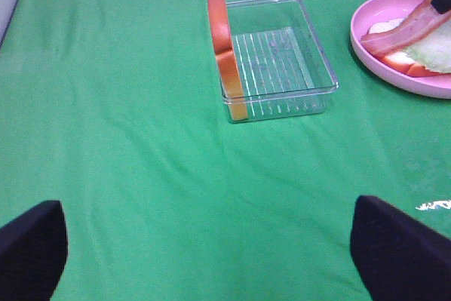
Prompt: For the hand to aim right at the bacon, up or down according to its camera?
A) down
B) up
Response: B)

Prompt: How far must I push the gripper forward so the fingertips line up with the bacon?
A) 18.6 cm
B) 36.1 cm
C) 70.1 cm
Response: B)

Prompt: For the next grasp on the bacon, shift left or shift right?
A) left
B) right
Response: B)

